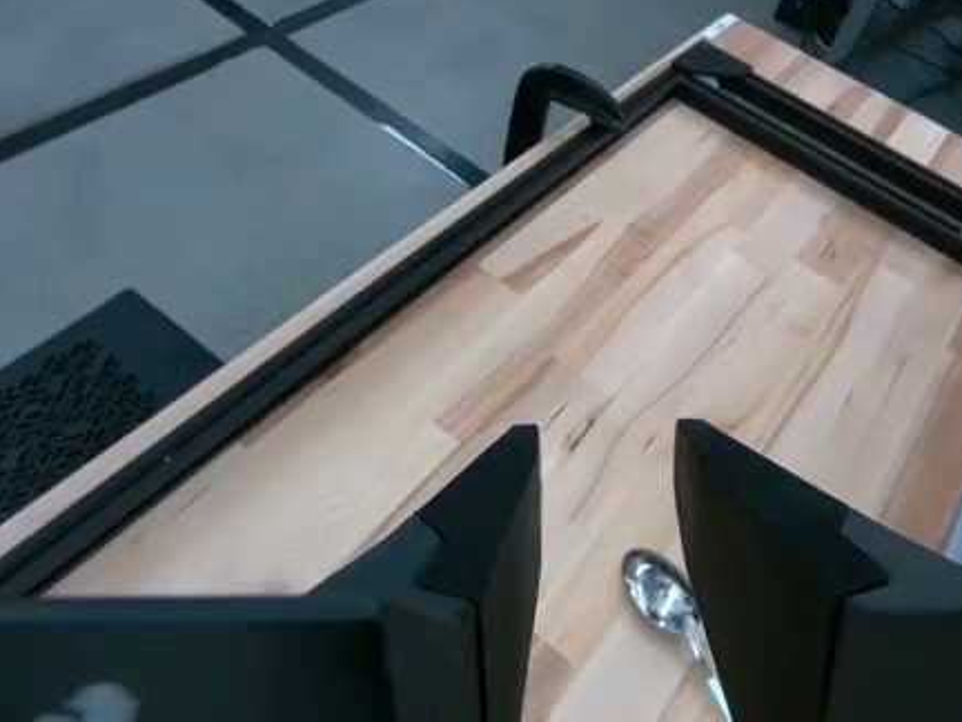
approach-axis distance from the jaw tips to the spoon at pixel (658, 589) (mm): 228
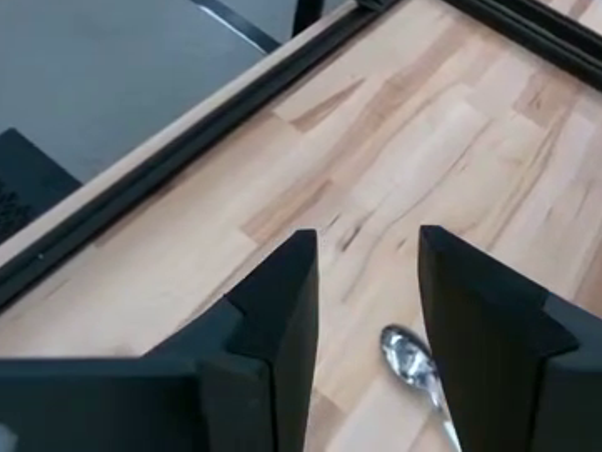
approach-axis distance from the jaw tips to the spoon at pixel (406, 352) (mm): 229
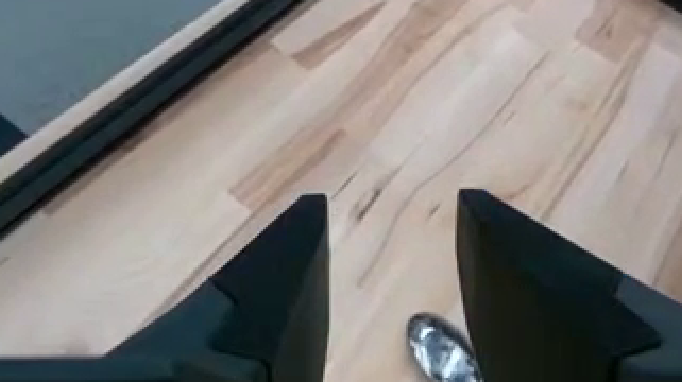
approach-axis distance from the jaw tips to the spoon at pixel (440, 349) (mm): 228
